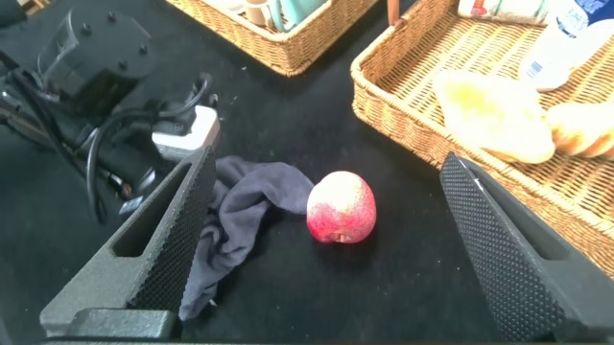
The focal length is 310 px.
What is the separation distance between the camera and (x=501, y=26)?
410 mm

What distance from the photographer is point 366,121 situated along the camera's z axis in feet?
1.261

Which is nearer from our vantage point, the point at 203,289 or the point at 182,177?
the point at 182,177

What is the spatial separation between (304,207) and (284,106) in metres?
0.151

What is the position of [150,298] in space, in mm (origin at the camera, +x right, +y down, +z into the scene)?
(-37, 30, 75)

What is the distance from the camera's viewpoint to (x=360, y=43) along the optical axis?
1.467 ft

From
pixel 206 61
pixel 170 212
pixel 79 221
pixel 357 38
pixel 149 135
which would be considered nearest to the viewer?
pixel 170 212

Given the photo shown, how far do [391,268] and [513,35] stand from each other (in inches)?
13.51

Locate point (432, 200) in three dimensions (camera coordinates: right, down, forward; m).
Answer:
(0.138, 0.027, 0.336)

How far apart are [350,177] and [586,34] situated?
0.267 metres

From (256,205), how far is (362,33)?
0.299 metres

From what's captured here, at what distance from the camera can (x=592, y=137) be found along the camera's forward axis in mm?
286

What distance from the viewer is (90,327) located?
63 mm

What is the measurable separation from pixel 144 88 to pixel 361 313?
17.47 inches

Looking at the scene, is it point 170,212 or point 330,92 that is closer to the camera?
point 170,212

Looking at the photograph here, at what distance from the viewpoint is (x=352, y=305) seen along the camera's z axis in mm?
305

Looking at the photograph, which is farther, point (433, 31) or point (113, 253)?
point (433, 31)

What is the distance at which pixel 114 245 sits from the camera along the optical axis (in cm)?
8.0

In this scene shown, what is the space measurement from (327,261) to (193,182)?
250 mm

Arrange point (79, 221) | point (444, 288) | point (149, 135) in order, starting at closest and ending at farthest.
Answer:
point (149, 135) → point (444, 288) → point (79, 221)

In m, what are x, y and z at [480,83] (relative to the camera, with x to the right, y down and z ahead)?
(0.183, -0.096, 0.323)

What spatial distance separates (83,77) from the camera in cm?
21.9

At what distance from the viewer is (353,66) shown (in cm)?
34.5
